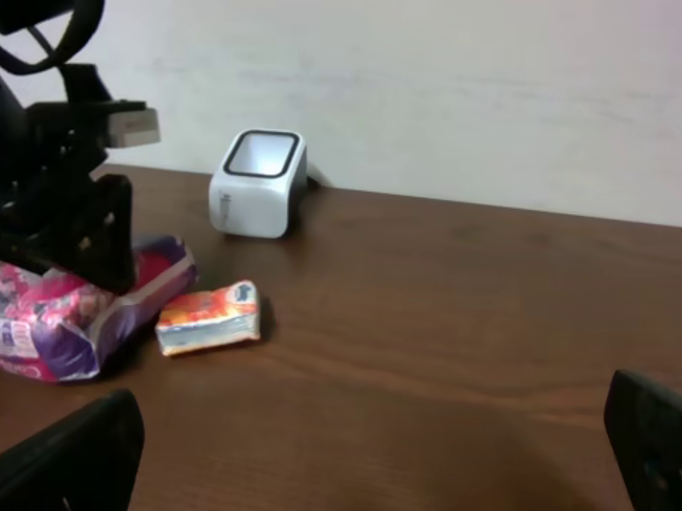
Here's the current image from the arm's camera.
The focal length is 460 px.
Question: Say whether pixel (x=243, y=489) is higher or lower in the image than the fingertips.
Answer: lower

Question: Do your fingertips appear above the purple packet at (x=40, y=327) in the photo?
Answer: no

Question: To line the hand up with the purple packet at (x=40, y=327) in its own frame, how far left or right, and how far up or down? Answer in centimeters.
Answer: left: 20.2, down: 8.9

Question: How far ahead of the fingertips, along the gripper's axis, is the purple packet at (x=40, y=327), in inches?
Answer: 6.6

